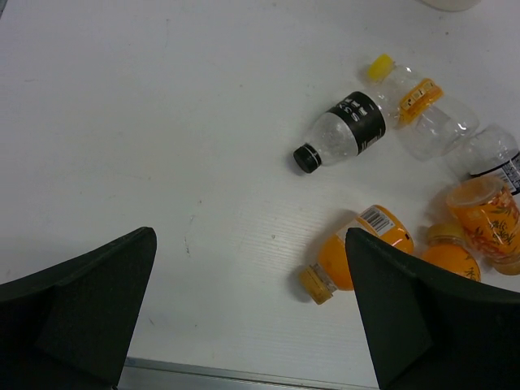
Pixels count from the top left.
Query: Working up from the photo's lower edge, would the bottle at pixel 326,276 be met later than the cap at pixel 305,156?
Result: No
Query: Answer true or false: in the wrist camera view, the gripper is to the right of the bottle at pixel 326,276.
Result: False
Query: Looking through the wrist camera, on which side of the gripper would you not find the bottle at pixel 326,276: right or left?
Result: Left
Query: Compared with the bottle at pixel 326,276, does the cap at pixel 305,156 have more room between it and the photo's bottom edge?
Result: Yes
